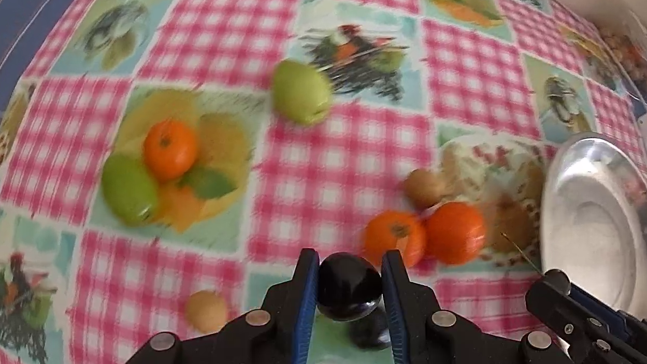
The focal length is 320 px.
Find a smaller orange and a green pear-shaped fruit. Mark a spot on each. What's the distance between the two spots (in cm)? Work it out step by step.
Smaller orange: at (388, 231), depth ≈ 17.5 cm
Green pear-shaped fruit: at (302, 90), depth ≈ 19.5 cm
Offset across the image ≈ 9.9 cm
Depth offset = 19.5 - 17.5 = 2.0 cm
Straight-line distance = √(offset across the image² + depth offset²) = √(9.9² + 2.0²) = 10.1 cm
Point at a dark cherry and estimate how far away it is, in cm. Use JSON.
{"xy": [347, 280], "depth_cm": 11.1}
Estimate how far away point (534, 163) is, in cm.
25.2
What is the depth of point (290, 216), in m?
0.197
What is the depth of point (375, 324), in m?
0.162
